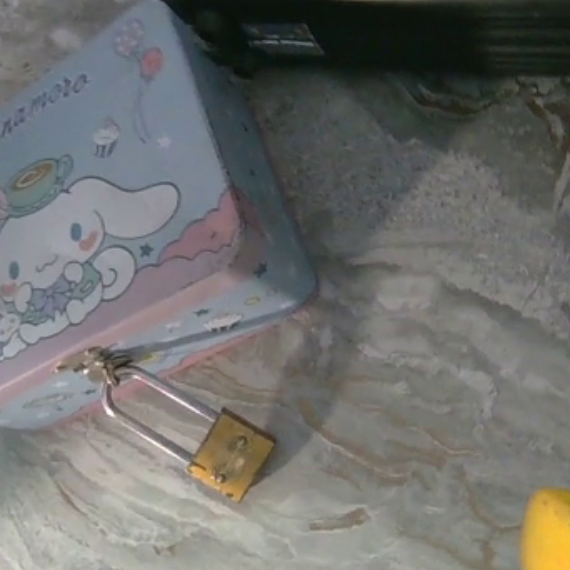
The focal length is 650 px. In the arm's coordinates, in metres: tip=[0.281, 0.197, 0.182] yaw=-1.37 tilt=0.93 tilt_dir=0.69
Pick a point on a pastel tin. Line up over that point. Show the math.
Pastel tin: at (79, 237)
Where the gripper would land: (455, 511)
Offset right in the image ≈ -0.112 m
Offset up in the image ≈ 0.102 m
Image right, in the arm's axes = (cos(yaw), sin(yaw)) = (cos(-1.37), sin(-1.37)) = (0.199, -0.980)
Image up, in the arm's axes = (-sin(yaw), cos(yaw)) = (0.980, 0.199)
Move = offset right * image right + offset up * image up = -0.112 * (0.199, -0.980) + 0.102 * (0.980, 0.199) = (0.078, 0.130) m
Target = tip + move = (0.281, 0.197) + (0.078, 0.130) = (0.359, 0.327) m
Distance to move = sqrt(0.078^2 + 0.130^2) = 0.152 m
Lined up to begin with (within 0.02 m)? 0.152 >= 0.02, so no
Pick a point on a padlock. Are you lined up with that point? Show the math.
Padlock: at (230, 455)
Where the gripper would land: (455, 511)
Offset right in the image ≈ -0.079 m
Offset up in the image ≈ 0.021 m
Image right, in the arm's axes = (cos(yaw), sin(yaw)) = (cos(-1.37), sin(-1.37)) = (0.199, -0.980)
Image up, in the arm's axes = (-sin(yaw), cos(yaw)) = (0.980, 0.199)
Move = offset right * image right + offset up * image up = -0.079 * (0.199, -0.980) + 0.021 * (0.980, 0.199) = (0.005, 0.082) m
Target = tip + move = (0.281, 0.197) + (0.005, 0.082) = (0.286, 0.279) m
Distance to move = sqrt(0.005^2 + 0.082^2) = 0.082 m
Lined up (within 0.02 m)? 0.082 >= 0.02, so no
